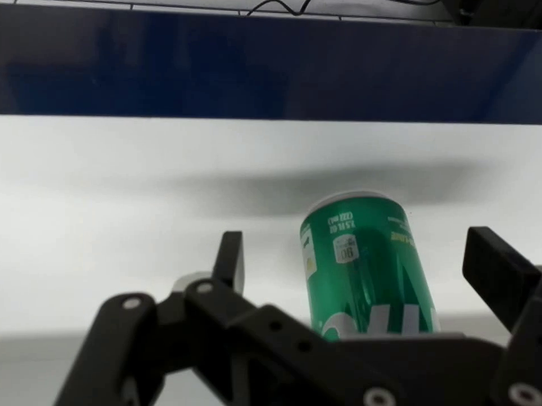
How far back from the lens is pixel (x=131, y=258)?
24.9 cm
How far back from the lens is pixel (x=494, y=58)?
21.3 cm
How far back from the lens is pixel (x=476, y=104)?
18.6 cm
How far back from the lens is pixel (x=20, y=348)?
36.1 cm
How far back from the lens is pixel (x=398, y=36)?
21.6 cm
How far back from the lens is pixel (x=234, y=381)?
9.9 cm
